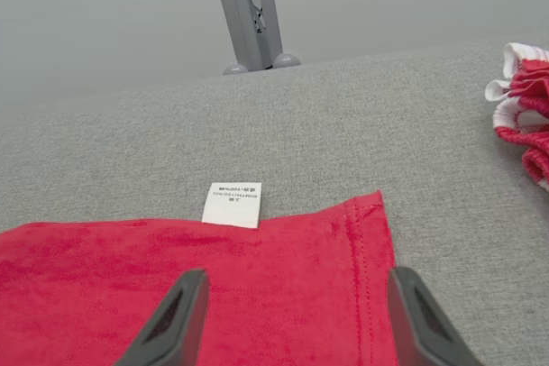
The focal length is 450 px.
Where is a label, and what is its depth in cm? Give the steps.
Pixel: (233, 205)
Edges: (205, 201), (260, 206)
Span in the image = √((260 − 205)² + (206 − 201)²) = 55 px
Physical span ≈ 2.6 cm
Distance = focal length × physical span ÷ span in the image = 450 × 2.6 ÷ 55 = 21.3 cm
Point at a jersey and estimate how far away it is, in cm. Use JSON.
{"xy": [29, 333], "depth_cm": 18.9}
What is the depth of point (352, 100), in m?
0.289
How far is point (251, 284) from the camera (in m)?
0.188
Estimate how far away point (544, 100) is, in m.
0.200
